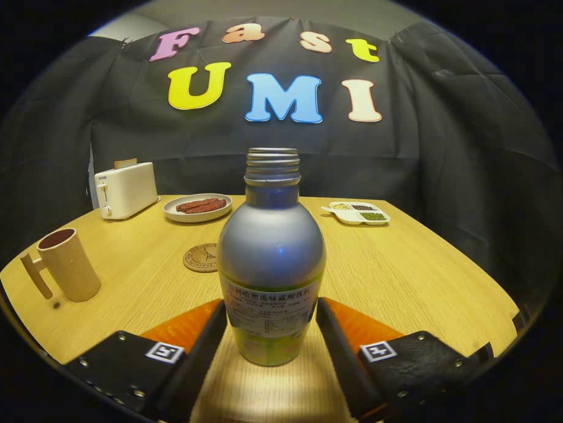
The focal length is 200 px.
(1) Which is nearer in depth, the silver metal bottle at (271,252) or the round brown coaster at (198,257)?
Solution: the silver metal bottle
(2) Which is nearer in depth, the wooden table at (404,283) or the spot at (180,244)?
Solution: the wooden table at (404,283)
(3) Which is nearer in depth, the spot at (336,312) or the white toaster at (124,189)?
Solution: the spot at (336,312)
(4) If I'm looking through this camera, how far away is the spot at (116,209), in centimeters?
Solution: 43 cm
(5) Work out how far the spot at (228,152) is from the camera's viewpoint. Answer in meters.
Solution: 0.77 m
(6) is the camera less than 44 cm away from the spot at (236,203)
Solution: no
